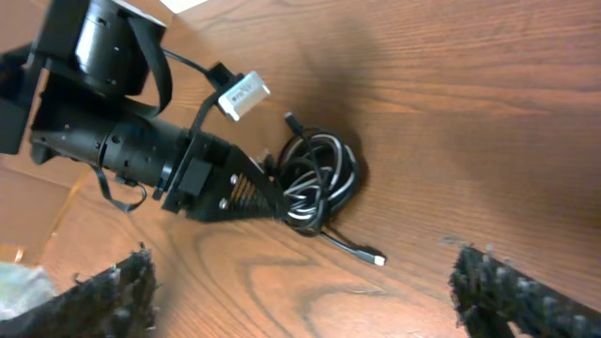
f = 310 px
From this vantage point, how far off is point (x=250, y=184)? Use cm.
25.1
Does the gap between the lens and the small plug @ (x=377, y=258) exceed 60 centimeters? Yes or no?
No
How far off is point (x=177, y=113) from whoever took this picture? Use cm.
64.5
